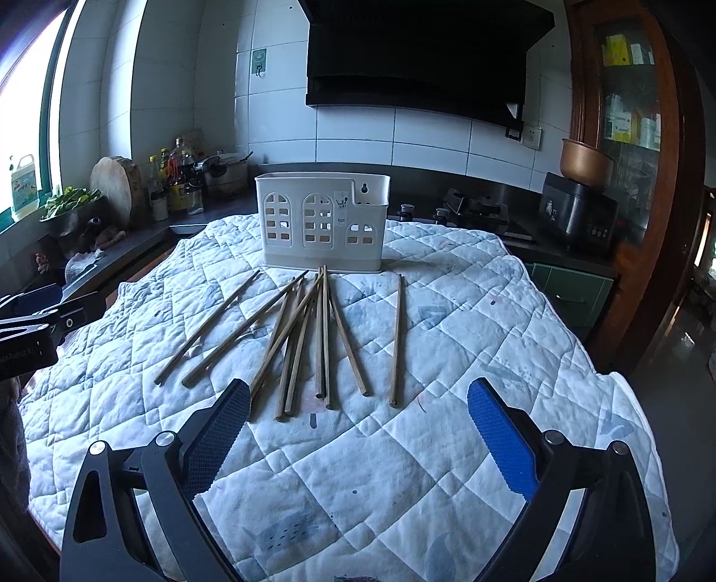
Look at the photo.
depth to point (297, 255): 404 mm
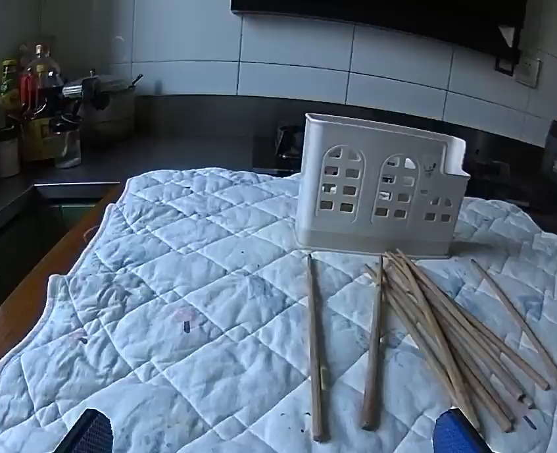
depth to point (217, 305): 334 mm
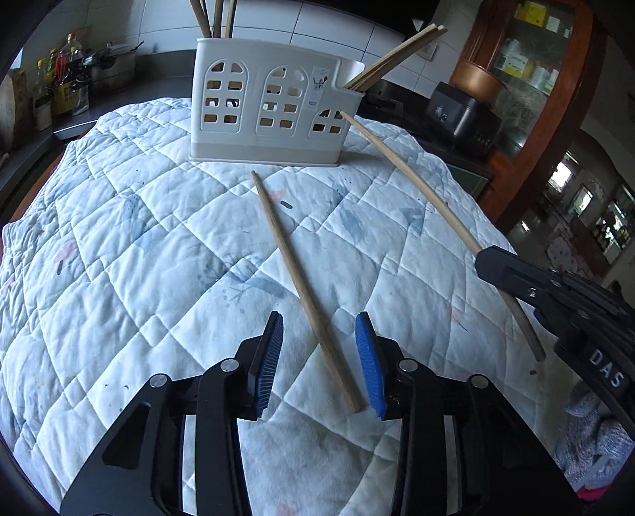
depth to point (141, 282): 133 mm
